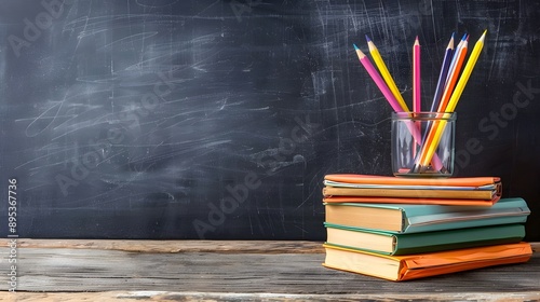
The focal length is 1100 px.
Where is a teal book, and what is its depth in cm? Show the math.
Position in the image: (424, 215)
Edges: (325, 217), (528, 213)
Size in pixels = √((528 - 325)² + (217 - 213)²) = 203 px
Physical size ≈ 22.3 cm
Depth = focal length · physical size / size in pixels = 1100 · 22.3 / 203 = 120.8 cm
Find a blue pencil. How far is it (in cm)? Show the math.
Position in the image: (443, 76)
Edges: (433, 111), (453, 33)
Size in pixels = √((453 - 433)² + (111 - 33)²) = 81 px
Physical size ≈ 9.6 cm
Depth = focal length · physical size / size in pixels = 1100 · 9.6 / 81 = 130.4 cm
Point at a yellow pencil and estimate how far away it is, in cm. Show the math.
Position in the image: (454, 99)
Edges: (422, 165), (486, 29)
Size in pixels = √((486 - 422)² + (165 - 29)²) = 150 px
Physical size ≈ 17.7 cm
Depth = focal length · physical size / size in pixels = 1100 · 17.7 / 150 = 129.8 cm
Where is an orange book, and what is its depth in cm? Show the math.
Position in the image: (424, 260)
Edges: (323, 264), (530, 256)
Size in pixels = √((530 - 323)² + (264 - 256)²) = 207 px
Physical size ≈ 22.8 cm
Depth = focal length · physical size / size in pixels = 1100 · 22.8 / 207 = 121.2 cm
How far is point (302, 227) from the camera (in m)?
1.445
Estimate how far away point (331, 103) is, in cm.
143.6
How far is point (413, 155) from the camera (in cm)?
129.8
